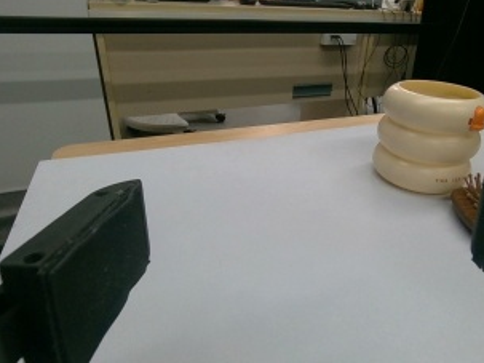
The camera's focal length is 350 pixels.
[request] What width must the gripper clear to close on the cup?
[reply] 9.8 cm.
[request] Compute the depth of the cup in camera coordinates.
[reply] 32.7 cm.
